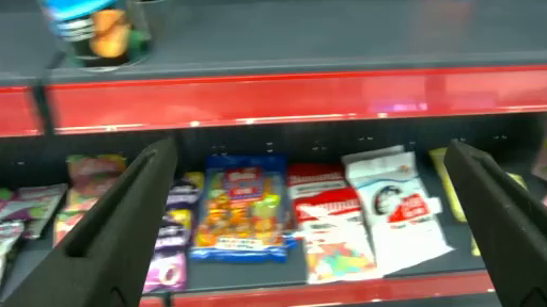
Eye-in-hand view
Q: depth from camera for the surface at (471,263)
Tell me briefly.
A: Around 604 millimeters.
Q: camera to the surface at (376,207) longer than camera to the surface at (43,123)?
A: Yes
Q: Estimate how far from the lens the surface at (423,104) is. Tell me briefly.
A: Approximately 299 millimeters.
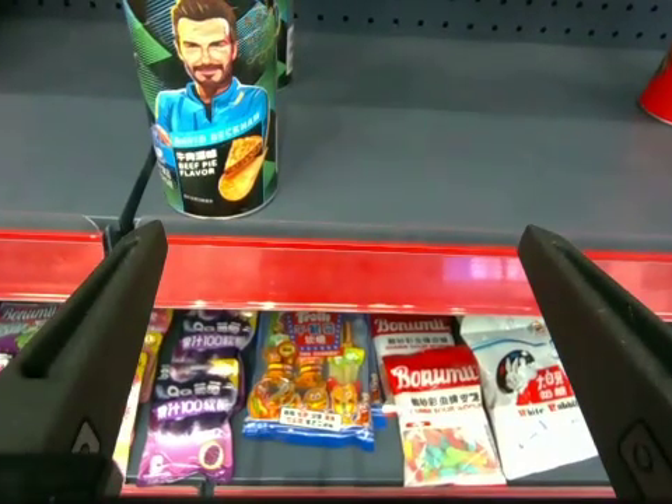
Q: depth from camera for the surface at (177,392)
Tell me briefly.
A: Around 588 millimeters.
Q: camera to the surface at (153,163) longer than camera to the surface at (20,377)?
A: Yes
Q: Estimate how far from the lens the surface at (420,182) is. Tell me briefly.
A: Approximately 290 millimeters.
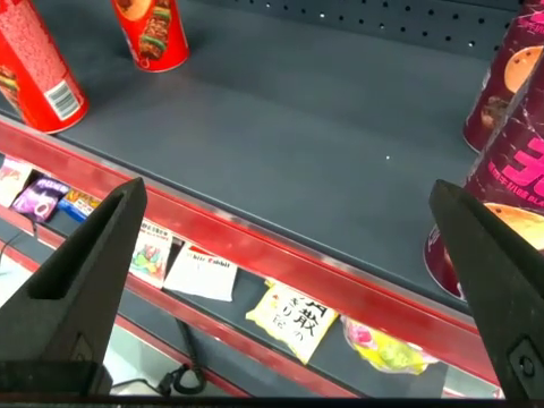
Q: depth from camera for the surface at (202,324)
Tell me briefly.
A: Around 702 millimeters.
Q: camera to the surface at (73,136) longer than camera to the surface at (26,370)?
A: Yes
Q: Estimate how far from the lens the surface at (178,359) is. Tell me briefly.
A: Approximately 1039 millimeters.
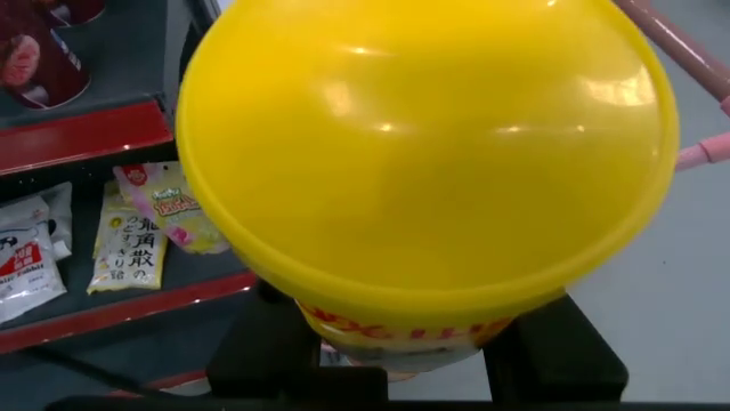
Q: depth from camera for the surface at (72,127)
Tell me briefly.
A: Around 357 millimeters.
Q: camera to the surface at (655,287) longer than camera to the surface at (160,256)?
A: Yes
Q: Estimate how far from the lens the surface at (98,51) is. Tell me briefly.
A: Approximately 398 millimeters.
